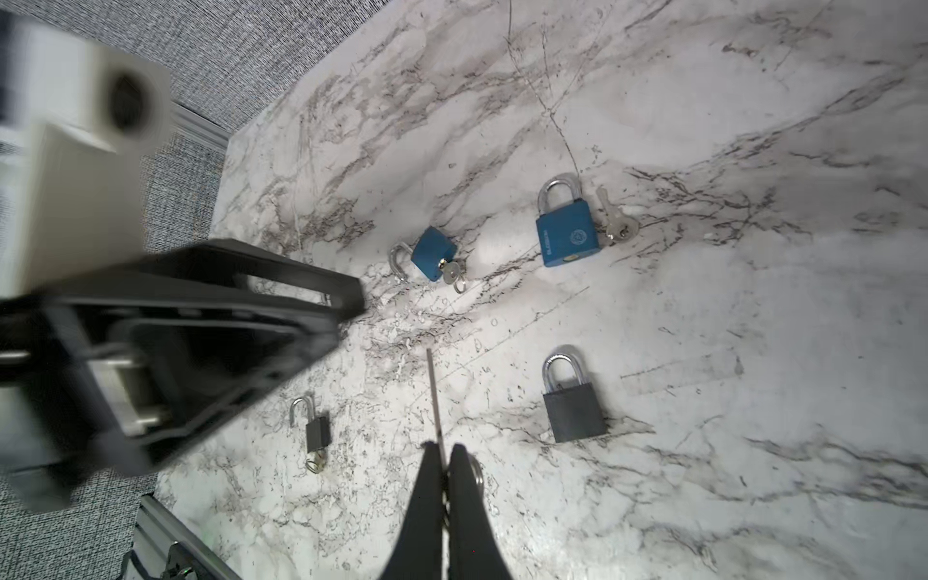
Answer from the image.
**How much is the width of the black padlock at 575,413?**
31 mm

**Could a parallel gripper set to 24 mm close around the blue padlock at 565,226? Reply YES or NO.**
NO

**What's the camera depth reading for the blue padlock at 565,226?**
224 mm

